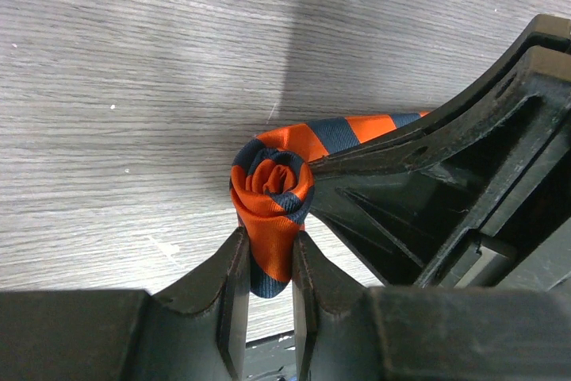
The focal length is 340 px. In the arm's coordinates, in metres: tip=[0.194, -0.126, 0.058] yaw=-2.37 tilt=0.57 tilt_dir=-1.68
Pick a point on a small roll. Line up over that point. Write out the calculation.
Small roll: pixel (272, 178)
Going straight down, the gripper lands at: (231, 185)
Gap right in the picture ≈ 0.000 m
Gap up in the picture ≈ 0.028 m
Picture right, in the arm's axes = (cos(yaw), sin(yaw)) = (cos(-2.37), sin(-2.37)) = (-0.717, -0.697)
Picture up, in the arm's axes = (-sin(yaw), cos(yaw)) = (0.697, -0.717)
Move = gap right * picture right + gap up * picture up = 0.000 * (-0.717, -0.697) + 0.028 * (0.697, -0.717) = (0.020, -0.020) m
New position = tip + move = (0.194, -0.126) + (0.020, -0.020) = (0.214, -0.146) m
Distance to move = sqrt(0.020^2 + (-0.020)^2) = 0.028 m
Lined up before the move (within 0.02 m)? 0.028 >= 0.02, so no
